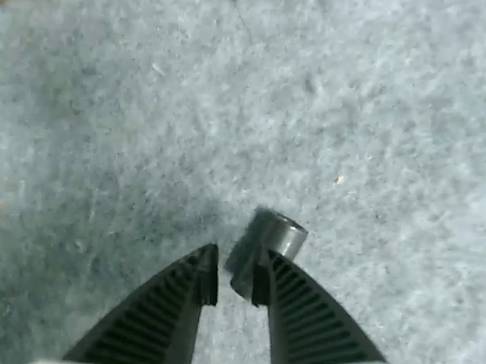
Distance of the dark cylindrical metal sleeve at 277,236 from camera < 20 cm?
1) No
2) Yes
2) Yes
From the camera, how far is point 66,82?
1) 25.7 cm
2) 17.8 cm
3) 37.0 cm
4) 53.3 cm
2) 17.8 cm
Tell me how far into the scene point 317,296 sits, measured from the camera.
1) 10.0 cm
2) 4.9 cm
1) 10.0 cm
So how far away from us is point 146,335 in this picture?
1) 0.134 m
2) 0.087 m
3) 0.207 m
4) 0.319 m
2) 0.087 m
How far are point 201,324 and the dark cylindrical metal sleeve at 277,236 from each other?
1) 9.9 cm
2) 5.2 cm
2) 5.2 cm
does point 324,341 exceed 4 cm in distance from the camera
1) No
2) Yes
2) Yes
